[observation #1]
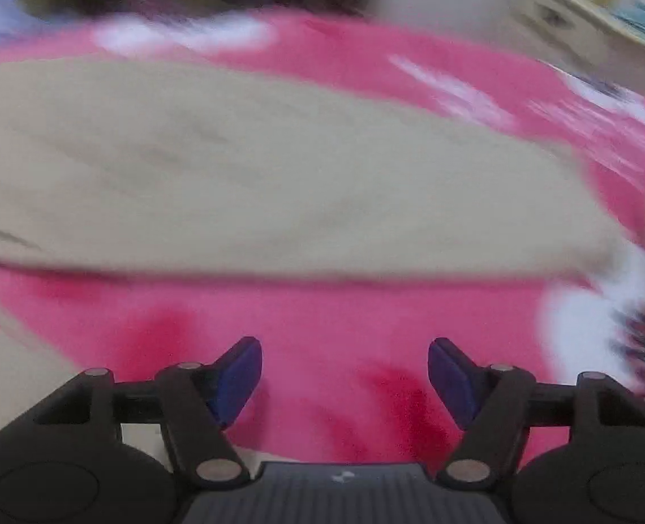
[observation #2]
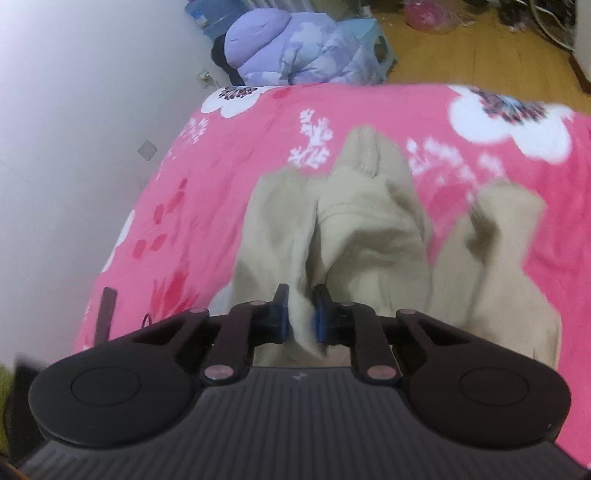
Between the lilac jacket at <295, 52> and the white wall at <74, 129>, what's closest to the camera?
The lilac jacket is closer.
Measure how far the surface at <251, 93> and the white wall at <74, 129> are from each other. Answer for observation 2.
Estimated: 93.0 centimeters.
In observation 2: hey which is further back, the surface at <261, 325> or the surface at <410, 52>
The surface at <410, 52> is the farther one.
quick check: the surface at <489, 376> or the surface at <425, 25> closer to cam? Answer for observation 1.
Going with the surface at <489, 376>.
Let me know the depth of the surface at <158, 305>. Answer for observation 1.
That's 22.0 centimeters.
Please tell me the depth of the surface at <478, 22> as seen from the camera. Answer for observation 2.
Its depth is about 105.8 centimeters.
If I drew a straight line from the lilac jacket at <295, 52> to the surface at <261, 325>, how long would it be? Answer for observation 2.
Around 83.9 centimeters, point to point.
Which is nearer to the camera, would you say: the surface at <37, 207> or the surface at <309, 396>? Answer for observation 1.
Looks like the surface at <309, 396>.
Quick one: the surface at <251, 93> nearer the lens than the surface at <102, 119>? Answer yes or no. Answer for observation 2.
Yes.
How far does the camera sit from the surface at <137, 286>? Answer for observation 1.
Depth: 22.5 centimeters.
